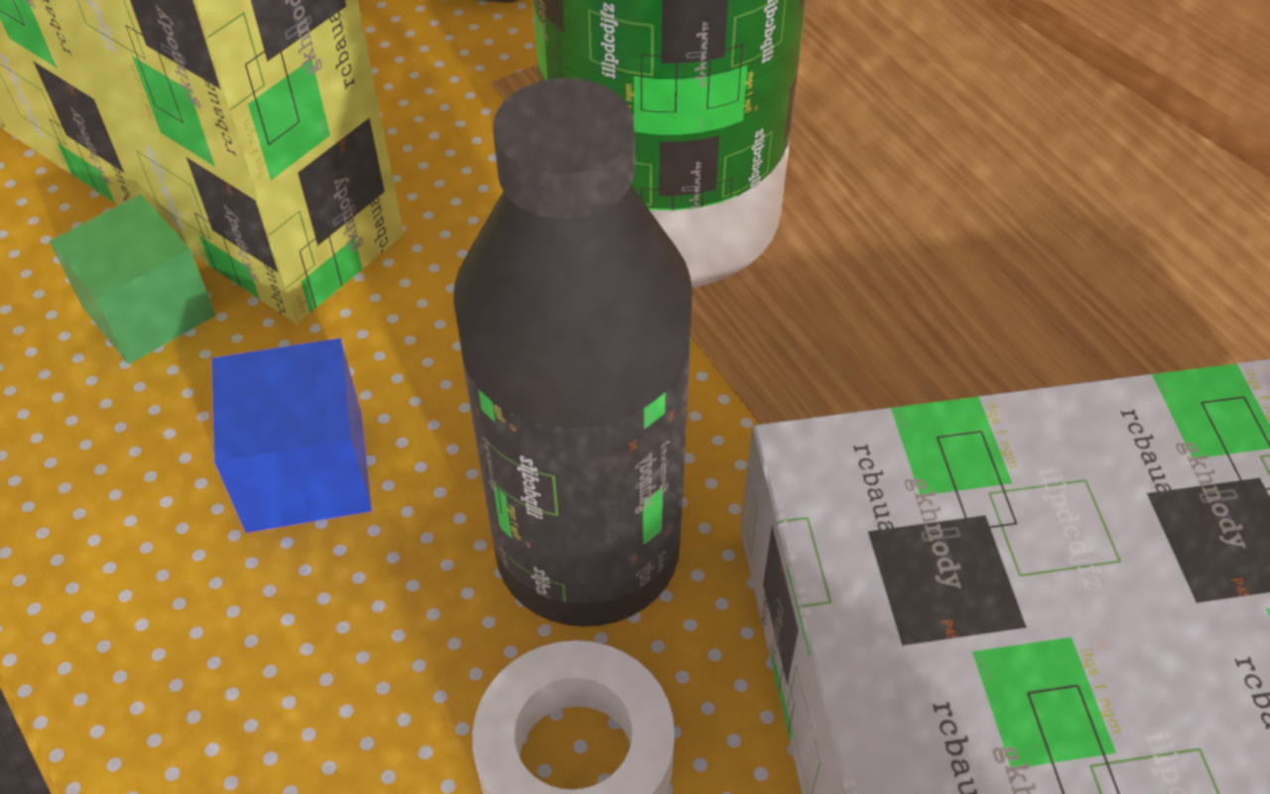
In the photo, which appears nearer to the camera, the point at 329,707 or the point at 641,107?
the point at 329,707

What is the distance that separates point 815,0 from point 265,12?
0.904 ft

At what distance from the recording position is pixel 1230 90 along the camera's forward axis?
53.0 centimetres

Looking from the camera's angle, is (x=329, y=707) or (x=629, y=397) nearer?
(x=629, y=397)

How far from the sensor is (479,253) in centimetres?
31.4

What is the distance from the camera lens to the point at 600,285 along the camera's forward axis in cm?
30.2

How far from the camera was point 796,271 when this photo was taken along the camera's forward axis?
49.3 cm

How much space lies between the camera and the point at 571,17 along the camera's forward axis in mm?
407

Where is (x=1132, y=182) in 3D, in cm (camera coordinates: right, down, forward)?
(19.1, -8.2, 52.0)

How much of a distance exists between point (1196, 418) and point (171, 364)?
33.0 centimetres

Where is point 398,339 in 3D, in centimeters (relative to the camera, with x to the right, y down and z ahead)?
(-8.3, -2.0, 47.5)

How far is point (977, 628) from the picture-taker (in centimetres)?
34.2

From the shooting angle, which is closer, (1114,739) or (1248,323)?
(1114,739)

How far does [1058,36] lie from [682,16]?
242 millimetres

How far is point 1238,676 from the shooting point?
33.4 cm

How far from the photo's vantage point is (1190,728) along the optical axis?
32.6 centimetres

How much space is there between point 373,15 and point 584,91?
0.322 metres
